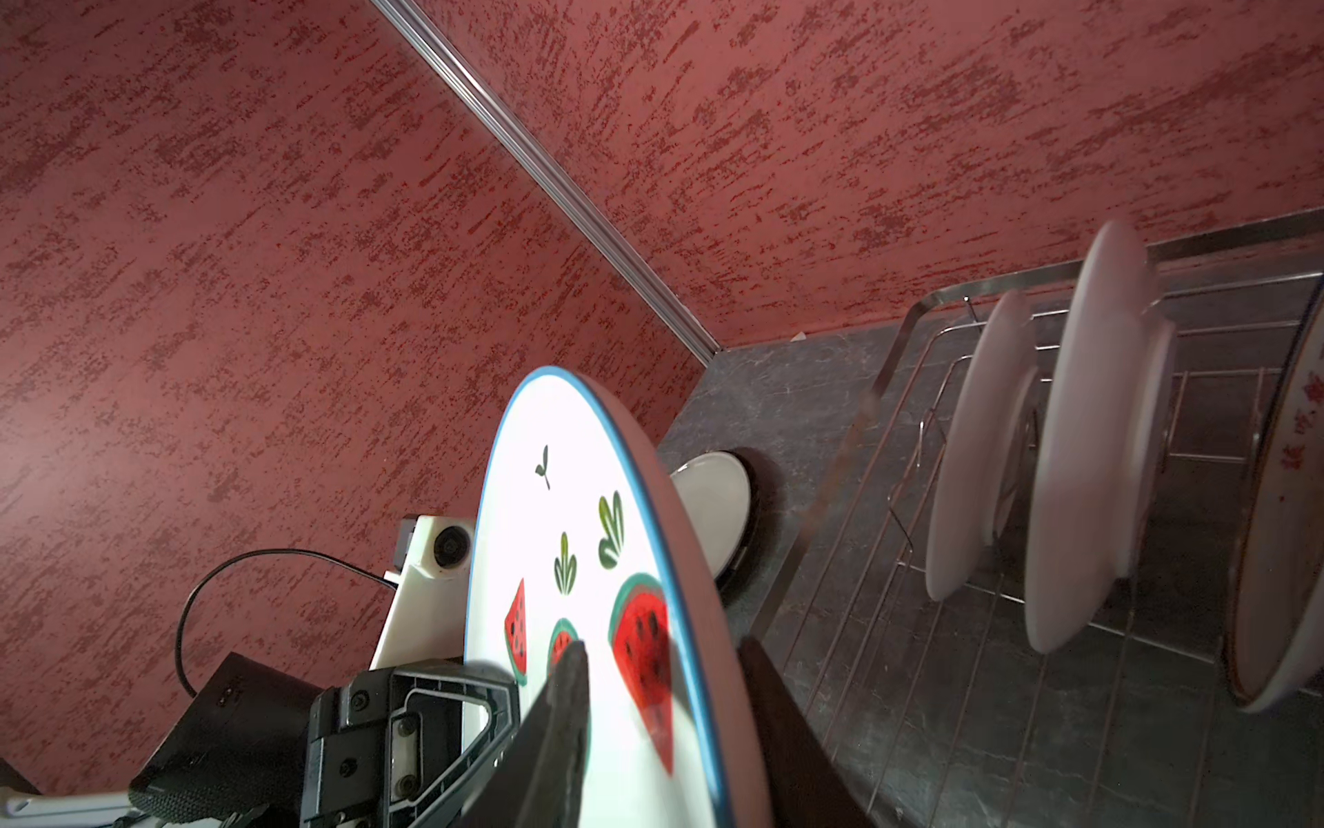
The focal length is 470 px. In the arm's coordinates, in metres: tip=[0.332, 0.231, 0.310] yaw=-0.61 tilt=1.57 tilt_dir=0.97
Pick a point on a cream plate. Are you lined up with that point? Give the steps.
Cream plate: at (1105, 421)
Spot straight below the gripper: (652, 671)
Offset right in the picture ≈ 0.127 m
Offset up in the picture ≈ 0.091 m
Picture right, in the arm's axes = (cos(yaw), sin(yaw)) = (cos(-0.61), sin(-0.61)) = (0.820, -0.573)
Picture up, in the arm's axes = (-sin(yaw), cos(yaw)) = (0.573, 0.820)
Move = offset right · picture right + offset up · picture up = 0.127 · (0.820, -0.573) + 0.091 · (0.573, 0.820) = (0.156, 0.002) m
Goal = tip + move = (0.332, 0.231) + (0.156, 0.002) = (0.488, 0.233) m
Length of the move = √(0.156² + 0.002²) = 0.156 m
Lined up (within 0.02 m)? 0.156 ≥ 0.02, so no
